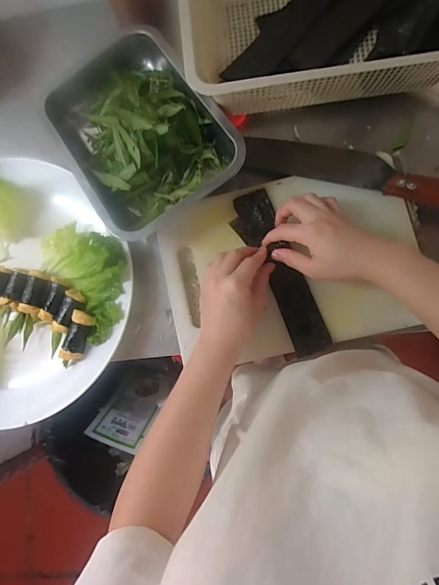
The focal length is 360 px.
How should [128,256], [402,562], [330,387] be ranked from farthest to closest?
[128,256]
[330,387]
[402,562]

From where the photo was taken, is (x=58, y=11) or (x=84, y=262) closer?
(x=84, y=262)

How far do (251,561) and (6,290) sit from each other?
43.1 centimetres

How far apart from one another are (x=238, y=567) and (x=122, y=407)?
883mm

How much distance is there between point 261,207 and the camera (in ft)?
1.486

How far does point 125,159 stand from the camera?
1.463 feet

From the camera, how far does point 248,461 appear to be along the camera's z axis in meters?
0.246

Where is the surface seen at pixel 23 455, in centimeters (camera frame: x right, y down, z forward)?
(-45.0, 37.5, 82.8)

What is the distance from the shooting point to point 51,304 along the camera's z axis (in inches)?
18.20

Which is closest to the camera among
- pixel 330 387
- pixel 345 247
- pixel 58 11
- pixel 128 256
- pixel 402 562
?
pixel 402 562

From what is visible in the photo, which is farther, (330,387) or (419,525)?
(330,387)

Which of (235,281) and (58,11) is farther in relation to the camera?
(58,11)

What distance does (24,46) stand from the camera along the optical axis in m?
0.536

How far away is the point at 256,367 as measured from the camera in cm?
48.0

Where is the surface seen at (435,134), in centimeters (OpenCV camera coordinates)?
(27.6, -20.2, 46.1)

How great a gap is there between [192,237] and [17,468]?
70.7 centimetres

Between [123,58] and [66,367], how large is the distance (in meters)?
0.418

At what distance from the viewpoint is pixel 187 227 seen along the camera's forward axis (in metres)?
0.464

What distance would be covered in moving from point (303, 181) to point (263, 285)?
0.479ft

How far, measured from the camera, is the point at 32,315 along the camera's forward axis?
465mm

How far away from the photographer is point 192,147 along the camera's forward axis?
0.456 meters

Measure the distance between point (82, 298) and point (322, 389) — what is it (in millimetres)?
313

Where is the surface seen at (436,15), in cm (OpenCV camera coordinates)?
(25.4, -32.4, 42.2)
